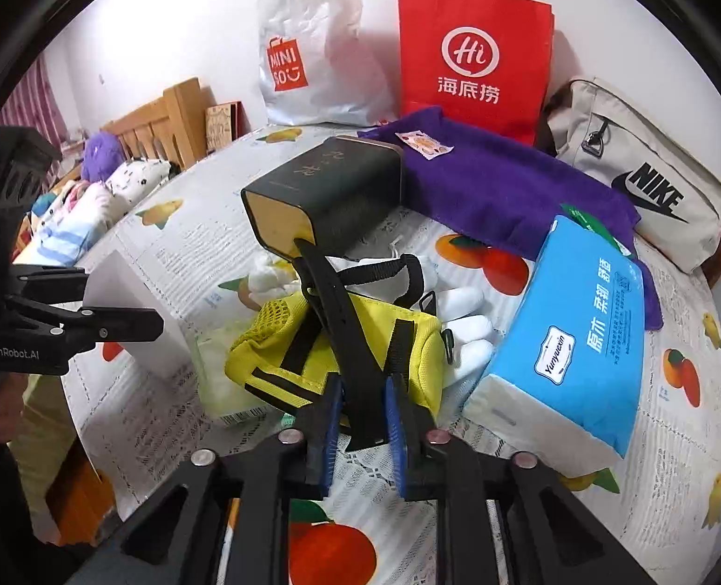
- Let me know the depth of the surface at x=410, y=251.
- 23.1 cm
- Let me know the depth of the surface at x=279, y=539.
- 3.9 cm
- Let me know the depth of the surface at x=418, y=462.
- 6.8 cm
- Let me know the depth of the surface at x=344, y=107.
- 39.8 cm
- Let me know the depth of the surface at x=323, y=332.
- 14.3 cm
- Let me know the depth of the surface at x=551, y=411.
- 9.1 cm
